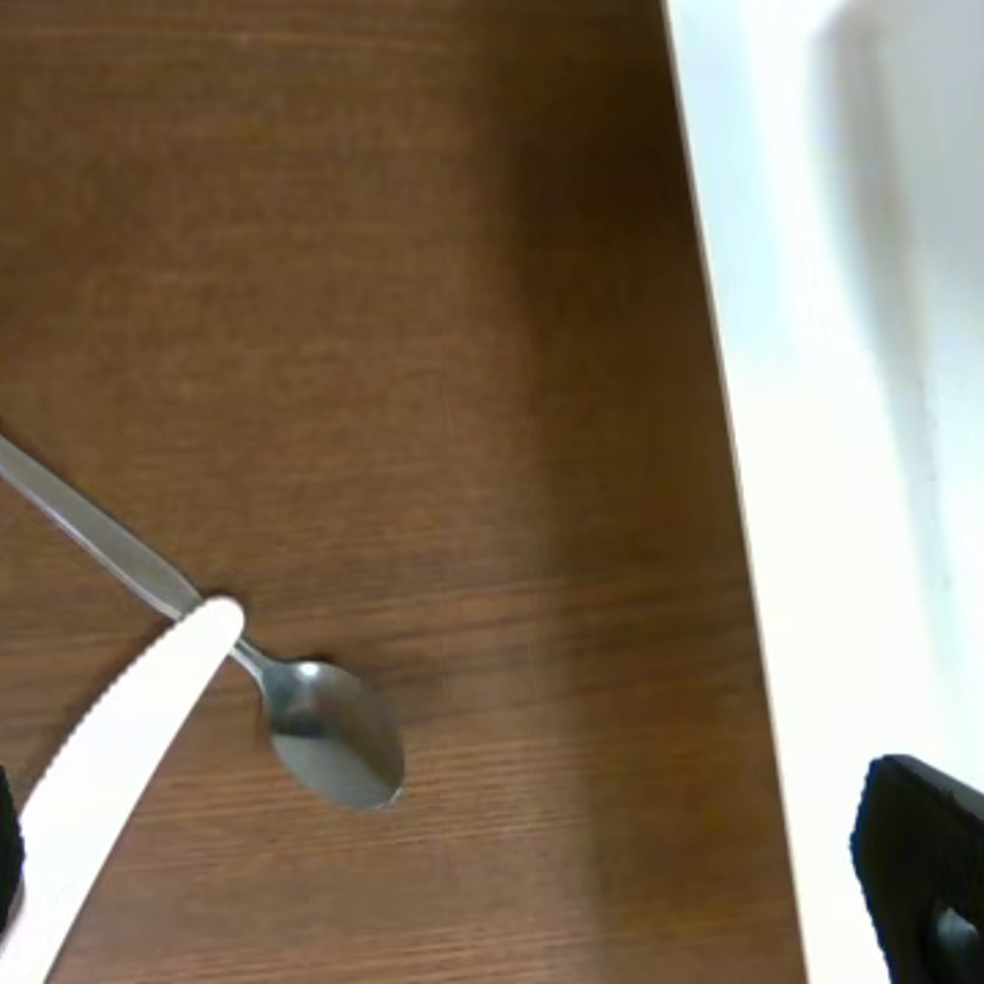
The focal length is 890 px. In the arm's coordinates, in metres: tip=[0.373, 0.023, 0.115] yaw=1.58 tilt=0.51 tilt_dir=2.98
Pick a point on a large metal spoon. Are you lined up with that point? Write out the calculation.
Large metal spoon: pixel (334, 728)
Spot straight below the gripper: (389, 654)
Offset right in the image ≈ -0.013 m
Offset up in the image ≈ -0.018 m
Image right, in the arm's axes = (cos(yaw), sin(yaw)) = (cos(1.58), sin(1.58)) = (-0.009, 1.000)
Image up, in the arm's axes = (-sin(yaw), cos(yaw)) = (-1.000, -0.009)
Move = offset right · image right + offset up · image up = -0.013 · (-0.009, 1.000) + (-0.018) · (-1.000, -0.009) = (0.018, -0.013) m
New position = tip + move = (0.373, 0.023) + (0.018, -0.013) = (0.391, 0.010) m
Length of the move = √(0.018² + (-0.013)²) = 0.022 m
Lined up (within 0.02 m)? 0.022 ≥ 0.02, so no
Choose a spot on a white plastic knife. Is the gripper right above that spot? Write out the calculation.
White plastic knife: pixel (86, 796)
Spot straight below the gripper: (389, 654)
Offset right in the image ≈ -0.071 m
Offset up in the image ≈ -0.033 m
Image right, in the arm's axes = (cos(yaw), sin(yaw)) = (cos(1.58), sin(1.58)) = (-0.009, 1.000)
Image up, in the arm's axes = (-sin(yaw), cos(yaw)) = (-1.000, -0.009)
Move = offset right · image right + offset up · image up = -0.071 · (-0.009, 1.000) + (-0.033) · (-1.000, -0.009) = (0.034, -0.071) m
New position = tip + move = (0.373, 0.023) + (0.034, -0.071) = (0.407, -0.048) m
Length of the move = √(0.034² + (-0.071)²) = 0.079 m
Lined up (within 0.02 m)? 0.079 ≥ 0.02, so no
